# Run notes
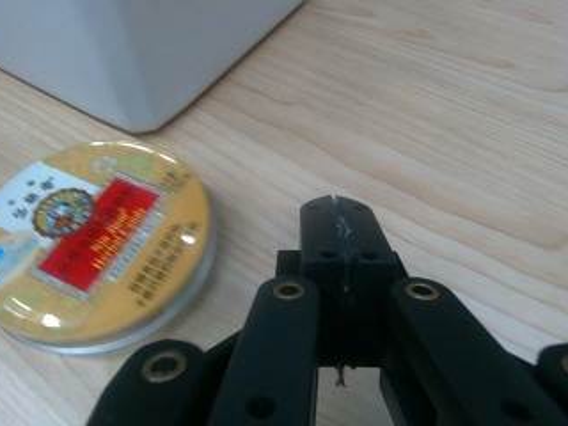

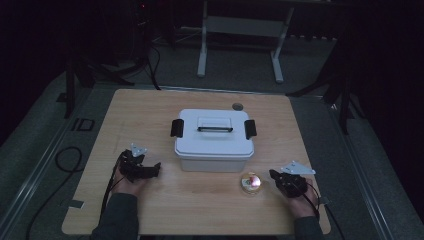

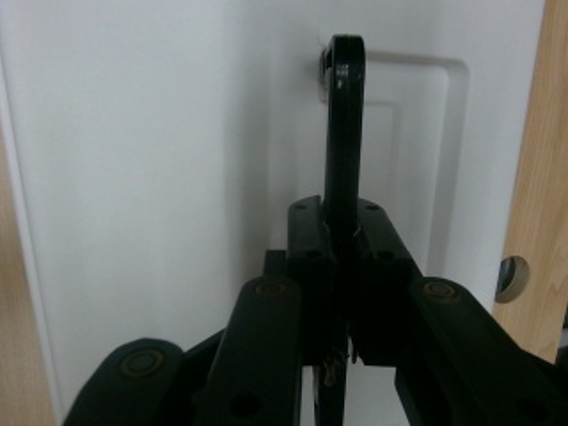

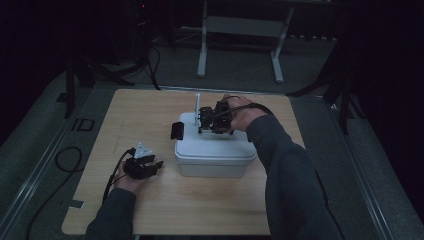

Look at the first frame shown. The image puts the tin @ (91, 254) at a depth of 116 millimeters.
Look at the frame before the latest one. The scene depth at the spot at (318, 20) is 175 millimeters.
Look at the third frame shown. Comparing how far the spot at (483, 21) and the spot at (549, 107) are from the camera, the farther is the spot at (549, 107).
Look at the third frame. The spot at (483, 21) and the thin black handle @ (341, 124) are 154 millimeters apart.
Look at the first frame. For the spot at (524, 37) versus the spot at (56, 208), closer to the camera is the spot at (56, 208).
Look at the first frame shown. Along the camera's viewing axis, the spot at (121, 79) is 136 millimeters out.
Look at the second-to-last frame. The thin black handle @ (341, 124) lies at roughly 86 millimeters from the camera.
